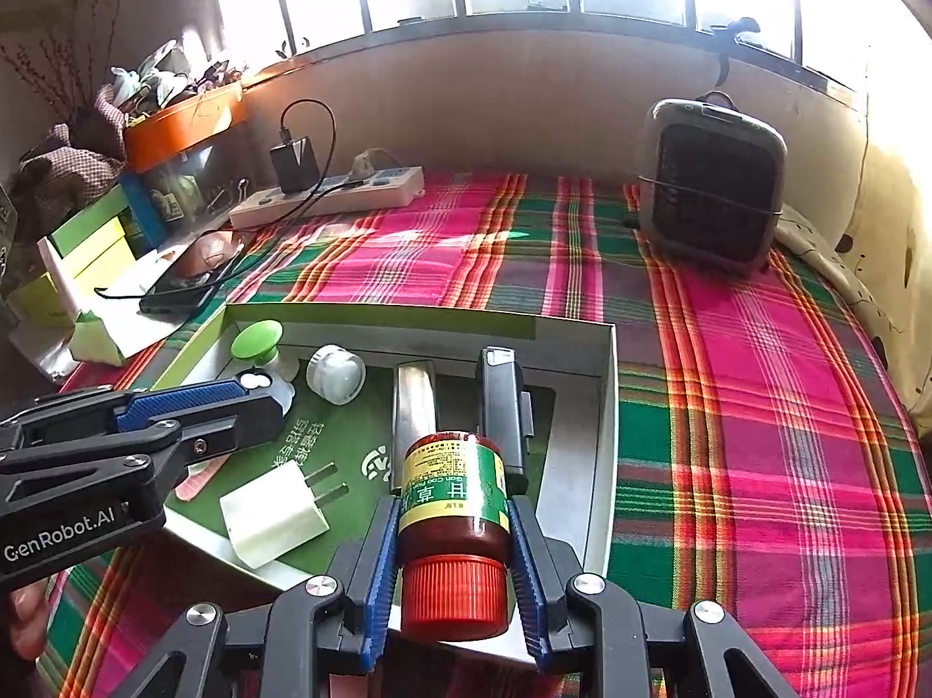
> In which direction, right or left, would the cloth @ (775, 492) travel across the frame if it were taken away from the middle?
Right
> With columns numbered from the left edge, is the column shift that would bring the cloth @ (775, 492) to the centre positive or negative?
Negative
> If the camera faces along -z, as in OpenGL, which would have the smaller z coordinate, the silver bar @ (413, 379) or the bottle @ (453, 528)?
The silver bar
